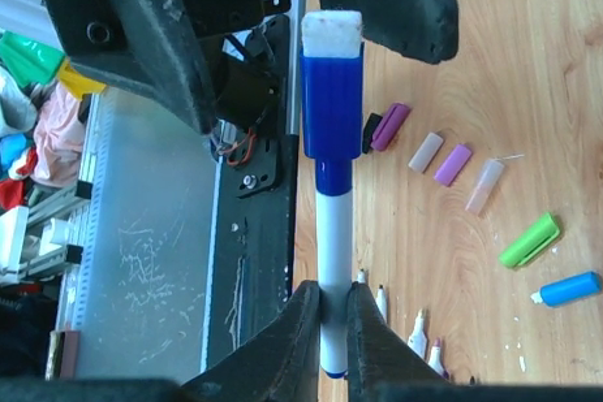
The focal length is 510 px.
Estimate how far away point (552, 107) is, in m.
0.322
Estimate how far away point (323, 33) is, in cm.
9.5
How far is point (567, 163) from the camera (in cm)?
30.8
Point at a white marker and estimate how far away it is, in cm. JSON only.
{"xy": [418, 333], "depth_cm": 34.8}
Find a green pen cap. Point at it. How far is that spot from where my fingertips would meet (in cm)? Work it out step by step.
Where the fingertips would meet: pixel (336, 296), depth ≈ 14.9 cm
Green pen cap: pixel (537, 238), depth ≈ 30.2 cm
Forward = object depth - fingertip depth = 30.2 - 14.9 = 15.3 cm
Right of the fingertips ≈ 11.3 cm
Down from the fingertips ≈ -1.4 cm
Straight-line distance = √(forward² + right² + down²) = √(15.3² + 11.3² + (-1.4)²) = 19.1 cm
